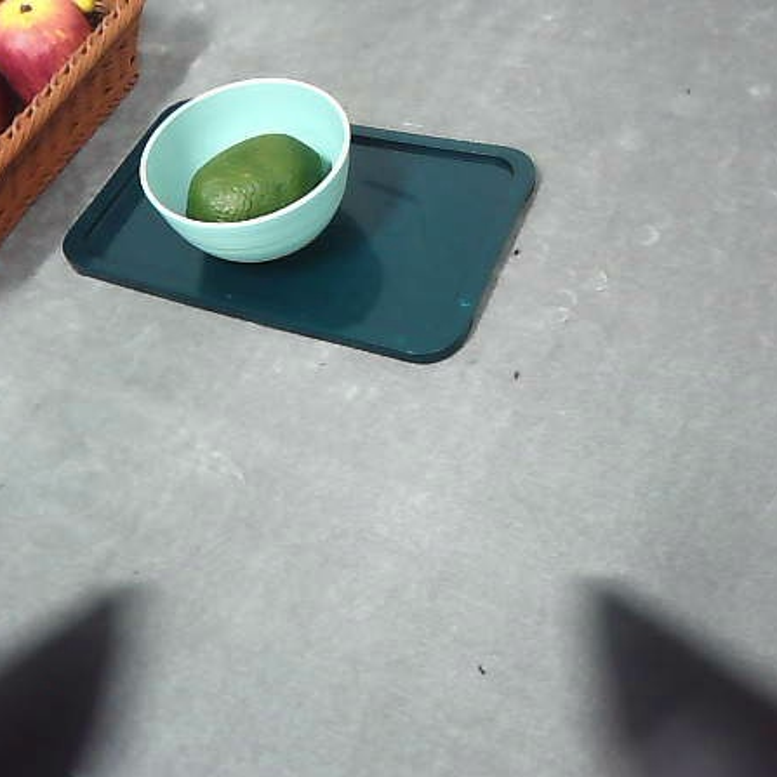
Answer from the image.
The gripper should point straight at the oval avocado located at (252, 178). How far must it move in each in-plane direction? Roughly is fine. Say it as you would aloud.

left: six centimetres, up: four centimetres

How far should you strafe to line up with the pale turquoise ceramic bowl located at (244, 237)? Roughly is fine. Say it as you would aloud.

left: six centimetres

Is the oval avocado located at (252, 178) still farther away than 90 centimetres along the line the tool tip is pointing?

no

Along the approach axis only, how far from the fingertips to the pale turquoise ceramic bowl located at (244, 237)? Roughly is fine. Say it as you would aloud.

thirty-one centimetres

